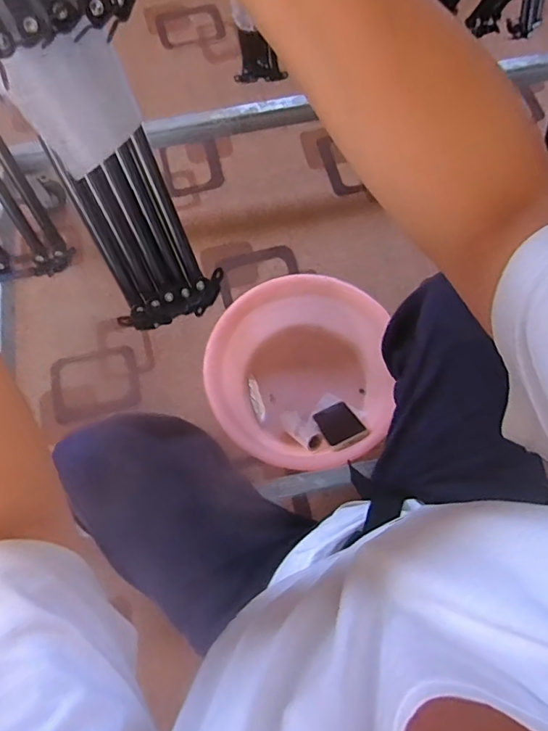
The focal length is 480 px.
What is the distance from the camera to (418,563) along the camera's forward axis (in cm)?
24.7

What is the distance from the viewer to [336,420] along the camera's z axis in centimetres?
91.3

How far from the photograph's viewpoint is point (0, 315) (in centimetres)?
88.4

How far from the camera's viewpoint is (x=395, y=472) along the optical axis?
0.579 m

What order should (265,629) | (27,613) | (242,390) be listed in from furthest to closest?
(242,390) → (265,629) → (27,613)

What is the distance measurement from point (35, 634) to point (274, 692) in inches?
4.15

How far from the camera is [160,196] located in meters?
0.286

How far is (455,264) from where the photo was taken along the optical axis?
0.818ft

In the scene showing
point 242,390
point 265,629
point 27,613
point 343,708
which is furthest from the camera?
point 242,390

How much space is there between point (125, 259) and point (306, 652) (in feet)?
0.769

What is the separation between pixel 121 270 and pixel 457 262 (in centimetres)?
19.4

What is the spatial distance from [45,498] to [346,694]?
0.183 metres

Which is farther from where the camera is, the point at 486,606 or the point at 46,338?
the point at 46,338

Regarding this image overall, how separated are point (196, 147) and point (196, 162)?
34 mm

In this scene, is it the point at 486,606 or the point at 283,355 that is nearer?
the point at 486,606

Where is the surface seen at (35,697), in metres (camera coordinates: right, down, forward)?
(-0.094, 0.131, 0.191)

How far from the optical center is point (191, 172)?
3.919 feet

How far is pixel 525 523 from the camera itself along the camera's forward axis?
0.223 metres

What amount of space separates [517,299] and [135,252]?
0.211 metres

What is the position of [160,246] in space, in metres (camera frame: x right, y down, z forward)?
(-0.070, -0.073, 0.298)

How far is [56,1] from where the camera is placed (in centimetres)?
20.9

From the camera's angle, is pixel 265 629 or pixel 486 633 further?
pixel 265 629

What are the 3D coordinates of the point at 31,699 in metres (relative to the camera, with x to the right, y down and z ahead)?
(-0.095, 0.131, 0.190)
